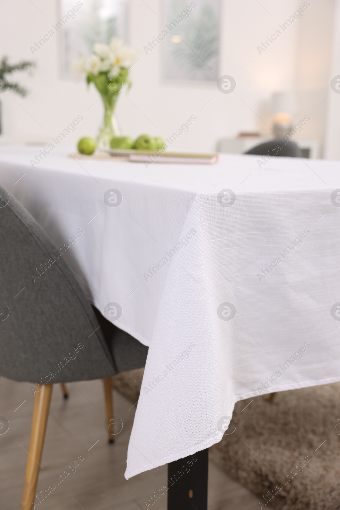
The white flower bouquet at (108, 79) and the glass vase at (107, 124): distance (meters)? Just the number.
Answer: 0.19
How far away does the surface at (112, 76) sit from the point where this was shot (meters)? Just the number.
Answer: 2.81
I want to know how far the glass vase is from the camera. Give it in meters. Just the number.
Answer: 2.93
